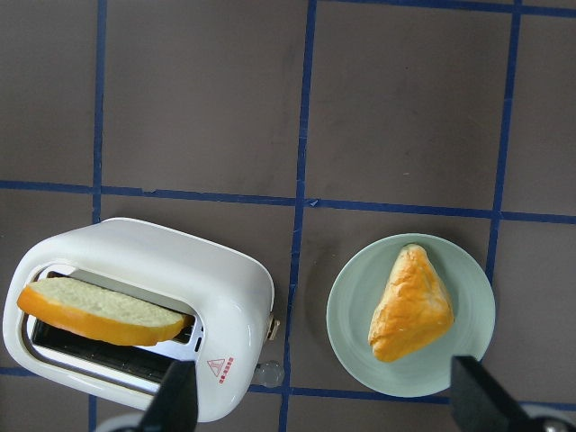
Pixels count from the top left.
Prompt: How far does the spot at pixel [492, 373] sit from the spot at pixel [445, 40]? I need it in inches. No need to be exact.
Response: Somewhere around 16 inches.

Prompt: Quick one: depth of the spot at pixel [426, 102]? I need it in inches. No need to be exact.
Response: About 19 inches.

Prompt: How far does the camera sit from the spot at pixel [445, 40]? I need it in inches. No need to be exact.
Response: Somewhere near 19 inches.

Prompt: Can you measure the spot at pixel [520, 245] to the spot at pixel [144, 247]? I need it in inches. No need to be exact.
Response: About 17 inches, straight-line.

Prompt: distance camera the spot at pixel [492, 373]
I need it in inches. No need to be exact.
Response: It's about 21 inches away.

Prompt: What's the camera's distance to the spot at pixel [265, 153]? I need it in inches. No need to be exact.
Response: 20 inches.

